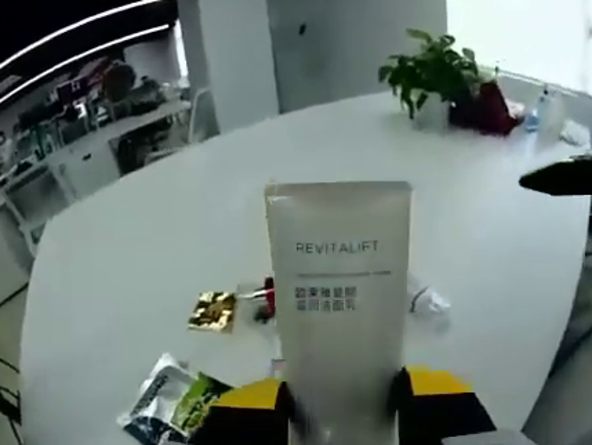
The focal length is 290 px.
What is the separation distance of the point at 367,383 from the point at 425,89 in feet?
3.220

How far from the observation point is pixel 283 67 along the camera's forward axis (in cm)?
346.9

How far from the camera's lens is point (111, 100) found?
3.136 m

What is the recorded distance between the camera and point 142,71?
4.363m

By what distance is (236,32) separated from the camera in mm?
2409

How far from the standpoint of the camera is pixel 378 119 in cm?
103.8

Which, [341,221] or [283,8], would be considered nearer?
[341,221]

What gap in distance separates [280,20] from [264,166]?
336.3cm

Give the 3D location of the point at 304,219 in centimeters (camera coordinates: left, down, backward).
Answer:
(-0.3, -0.1, -9.3)

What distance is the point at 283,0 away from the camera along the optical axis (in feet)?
9.472

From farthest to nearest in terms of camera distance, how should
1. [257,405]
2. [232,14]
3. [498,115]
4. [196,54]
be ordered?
[196,54] → [232,14] → [498,115] → [257,405]

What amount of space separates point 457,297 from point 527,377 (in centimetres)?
14.6

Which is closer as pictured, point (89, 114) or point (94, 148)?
point (94, 148)

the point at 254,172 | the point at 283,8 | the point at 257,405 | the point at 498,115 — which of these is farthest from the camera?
the point at 283,8

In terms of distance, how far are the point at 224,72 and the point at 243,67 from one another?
216mm

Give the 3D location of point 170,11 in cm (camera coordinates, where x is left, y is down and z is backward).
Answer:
(248.6, -398.4, -410.5)

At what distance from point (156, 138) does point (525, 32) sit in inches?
146.54

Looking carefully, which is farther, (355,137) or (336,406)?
(355,137)

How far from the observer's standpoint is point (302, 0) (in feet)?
8.861

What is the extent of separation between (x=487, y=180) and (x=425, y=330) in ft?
1.506

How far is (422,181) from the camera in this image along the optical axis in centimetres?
59.4

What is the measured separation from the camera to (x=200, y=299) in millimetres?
400

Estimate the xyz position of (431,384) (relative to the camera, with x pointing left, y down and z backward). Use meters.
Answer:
(-0.045, 0.055, -0.080)
